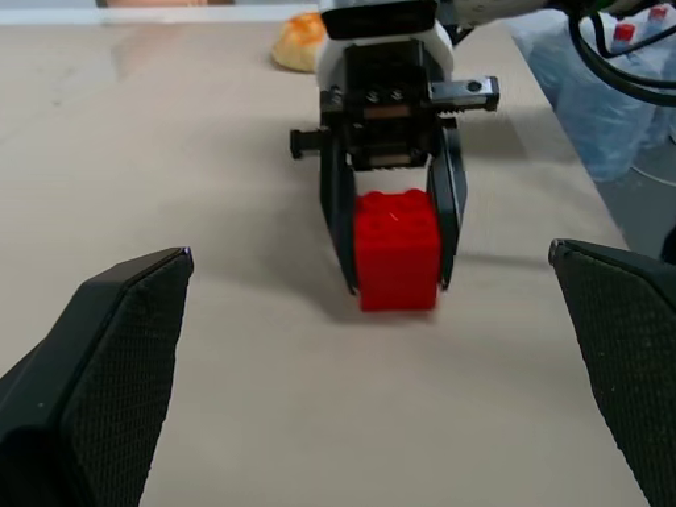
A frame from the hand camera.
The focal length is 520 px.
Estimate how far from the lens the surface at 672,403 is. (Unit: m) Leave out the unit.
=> 0.069
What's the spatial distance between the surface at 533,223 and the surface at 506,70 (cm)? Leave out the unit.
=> 22.9
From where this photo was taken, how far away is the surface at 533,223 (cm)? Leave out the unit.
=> 25.9
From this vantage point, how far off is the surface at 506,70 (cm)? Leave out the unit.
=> 43.4
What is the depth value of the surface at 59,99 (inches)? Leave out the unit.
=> 16.1
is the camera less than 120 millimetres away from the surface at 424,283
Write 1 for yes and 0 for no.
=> 0
